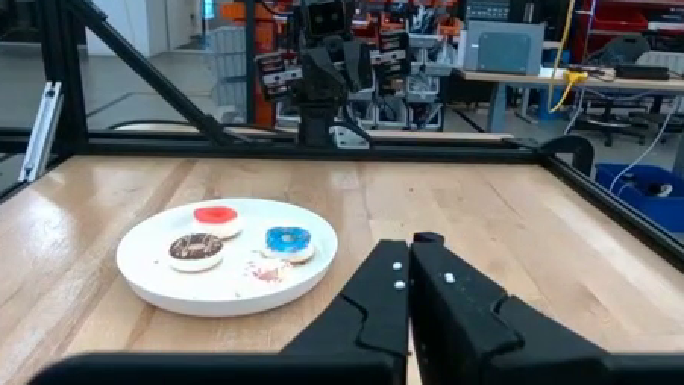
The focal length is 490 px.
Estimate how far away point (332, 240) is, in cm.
45.4
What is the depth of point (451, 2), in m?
2.166
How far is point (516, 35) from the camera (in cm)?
216.1
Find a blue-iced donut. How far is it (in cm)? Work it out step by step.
Location: (287, 240)
Endpoints: (266, 245), (311, 245)
Span in pixels = 311 - 266 = 45 px
Physical span: about 4.1 cm
Depth = focal length * physical span / span in pixels = 490 * 4.1 / 45 = 44.6 cm
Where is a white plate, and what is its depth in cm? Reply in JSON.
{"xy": [223, 291], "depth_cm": 37.8}
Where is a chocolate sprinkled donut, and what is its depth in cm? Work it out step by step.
Location: (199, 246)
Endpoints: (169, 250), (222, 243)
Span in pixels = sqrt((222 - 169)^2 + (250 - 243)^2) = 53 px
Physical span: about 4.5 cm
Depth = focal length * physical span / span in pixels = 490 * 4.5 / 53 = 41.6 cm
